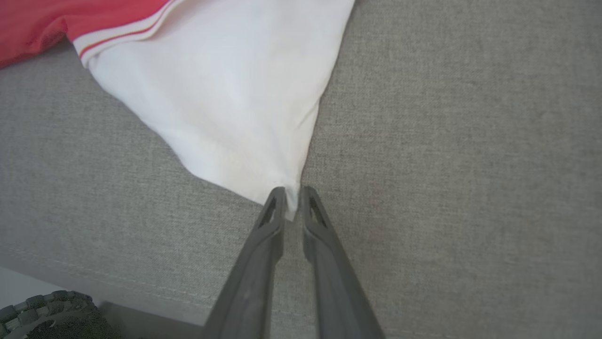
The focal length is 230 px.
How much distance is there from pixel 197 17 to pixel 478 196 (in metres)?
0.160

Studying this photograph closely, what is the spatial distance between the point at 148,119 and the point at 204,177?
0.041 m

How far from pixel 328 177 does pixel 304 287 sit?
51mm

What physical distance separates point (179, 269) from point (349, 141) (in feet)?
0.352

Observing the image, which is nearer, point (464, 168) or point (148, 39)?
point (464, 168)

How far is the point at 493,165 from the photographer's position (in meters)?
0.097

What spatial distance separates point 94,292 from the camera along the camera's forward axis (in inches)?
5.25

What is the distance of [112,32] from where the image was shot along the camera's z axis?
0.117 m

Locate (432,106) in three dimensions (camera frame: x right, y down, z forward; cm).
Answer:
(6.0, -2.8, 10.3)

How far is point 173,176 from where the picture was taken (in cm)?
11.7

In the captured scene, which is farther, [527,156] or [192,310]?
[192,310]

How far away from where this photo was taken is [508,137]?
0.320 ft

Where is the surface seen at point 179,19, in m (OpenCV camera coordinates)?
(-0.063, -0.079, 0.119)

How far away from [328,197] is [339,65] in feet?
0.209

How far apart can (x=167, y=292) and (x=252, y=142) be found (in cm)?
9.3

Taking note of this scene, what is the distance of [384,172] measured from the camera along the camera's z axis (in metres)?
0.102

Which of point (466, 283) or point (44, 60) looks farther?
point (44, 60)

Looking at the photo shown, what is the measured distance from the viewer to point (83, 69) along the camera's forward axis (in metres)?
0.138

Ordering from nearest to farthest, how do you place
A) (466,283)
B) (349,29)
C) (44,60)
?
(466,283) → (349,29) → (44,60)

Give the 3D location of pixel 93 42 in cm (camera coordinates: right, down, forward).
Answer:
(-10.9, -6.7, 11.7)

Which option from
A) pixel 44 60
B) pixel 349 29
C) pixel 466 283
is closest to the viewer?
pixel 466 283

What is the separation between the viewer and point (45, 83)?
142 millimetres

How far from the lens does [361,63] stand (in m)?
0.111
